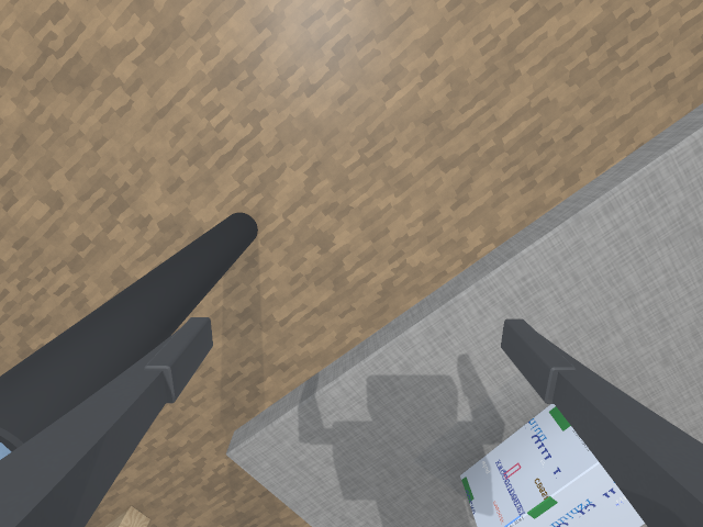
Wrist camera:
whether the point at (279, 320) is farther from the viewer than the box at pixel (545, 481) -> yes
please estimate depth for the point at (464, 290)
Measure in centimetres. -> 26.4
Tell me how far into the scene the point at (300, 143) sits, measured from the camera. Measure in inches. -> 36.7
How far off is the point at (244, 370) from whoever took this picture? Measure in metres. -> 1.150
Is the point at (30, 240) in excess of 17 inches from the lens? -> yes
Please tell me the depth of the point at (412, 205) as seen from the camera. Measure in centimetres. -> 98.9
